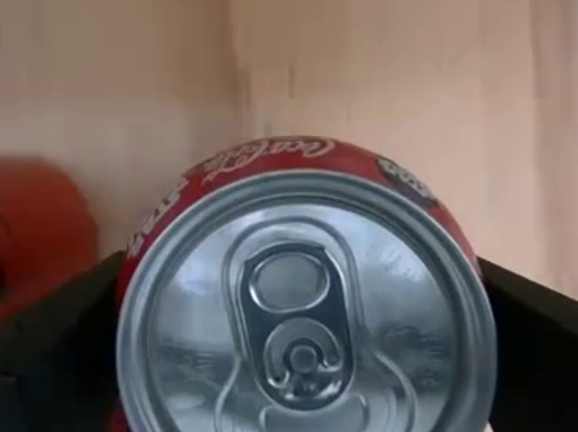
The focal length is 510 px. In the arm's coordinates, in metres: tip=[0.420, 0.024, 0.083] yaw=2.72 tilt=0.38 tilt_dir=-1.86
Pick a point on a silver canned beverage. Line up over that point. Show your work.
Silver canned beverage: pixel (306, 335)
Spot straight below the gripper: (295, 267)
Gap right in the image ≈ 0.001 m
Gap up in the image ≈ -0.006 m
Image right, in the arm's axes = (cos(yaw), sin(yaw)) = (cos(2.72), sin(2.72)) = (-0.912, 0.409)
Image up, in the arm's axes = (-sin(yaw), cos(yaw)) = (-0.409, -0.912)
Move = gap right * image right + gap up * image up = 0.001 * (-0.912, 0.409) + (-0.006) * (-0.409, -0.912) = (0.002, 0.006) m
Target = tip + move = (0.420, 0.024) + (0.002, 0.006) = (0.422, 0.030) m
Distance to move = sqrt(0.002^2 + 0.006^2) = 0.006 m
Already lined up (within 0.02 m)? 0.006 < 0.02, so yes
